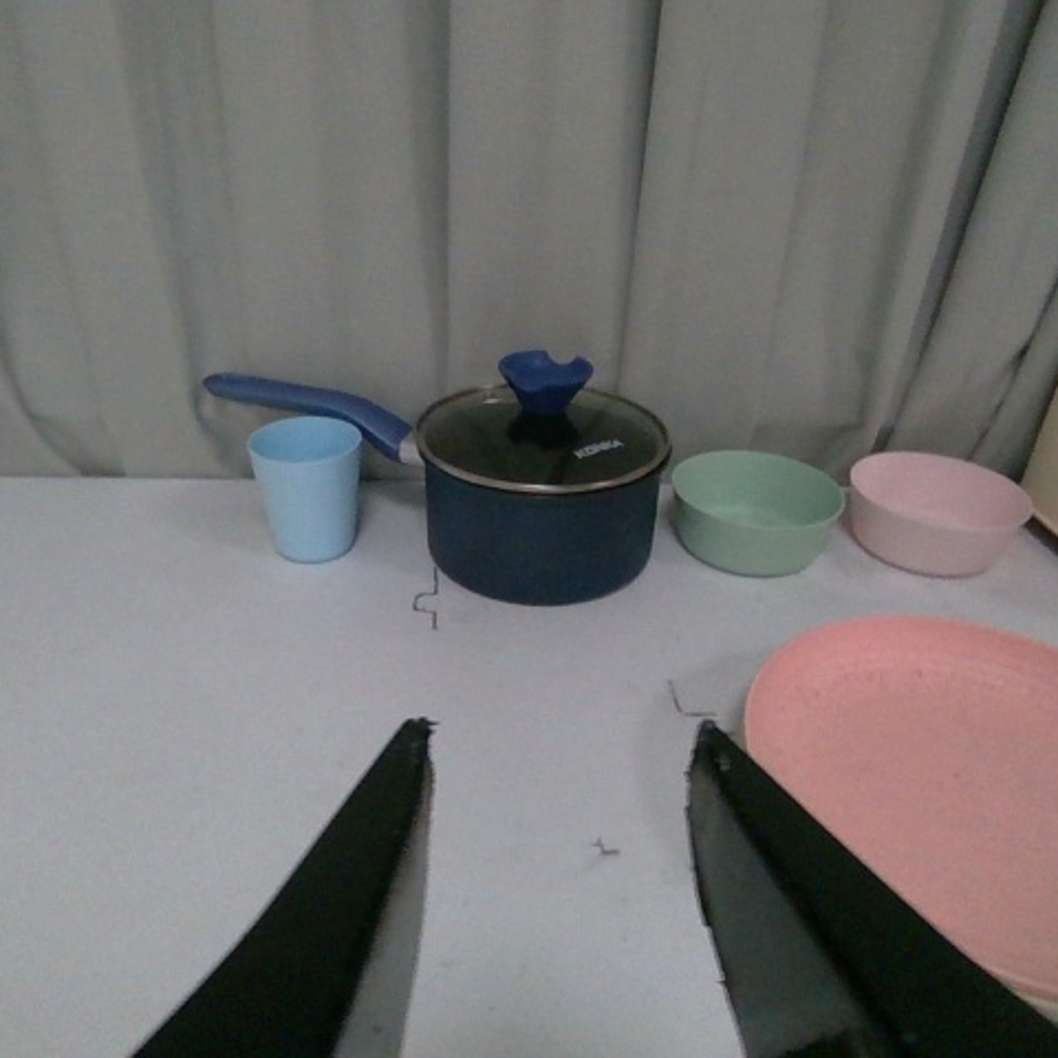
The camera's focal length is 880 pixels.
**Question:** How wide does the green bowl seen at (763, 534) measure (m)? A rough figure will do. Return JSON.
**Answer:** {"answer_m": 0.11}

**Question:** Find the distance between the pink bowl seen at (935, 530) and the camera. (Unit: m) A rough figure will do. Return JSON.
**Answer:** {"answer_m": 0.58}

